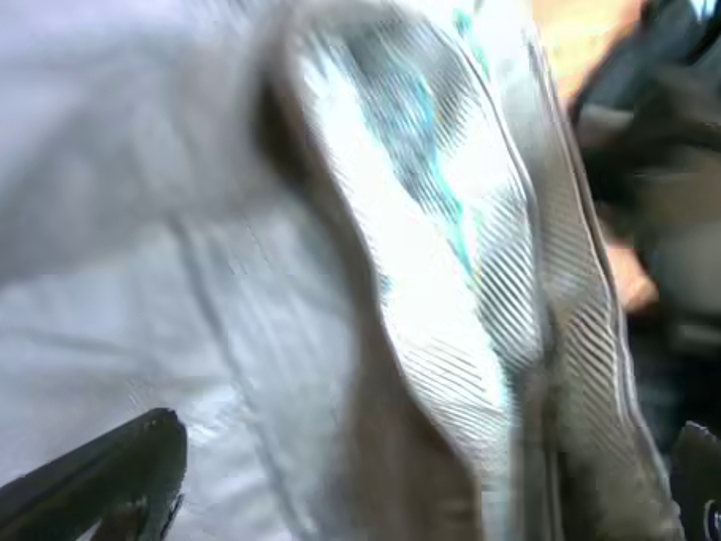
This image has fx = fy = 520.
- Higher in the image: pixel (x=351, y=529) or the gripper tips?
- The gripper tips.
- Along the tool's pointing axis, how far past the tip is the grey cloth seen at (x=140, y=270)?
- 9.2 centimeters.
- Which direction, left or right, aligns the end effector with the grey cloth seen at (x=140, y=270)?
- Left.
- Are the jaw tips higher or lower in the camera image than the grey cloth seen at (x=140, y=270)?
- Lower.
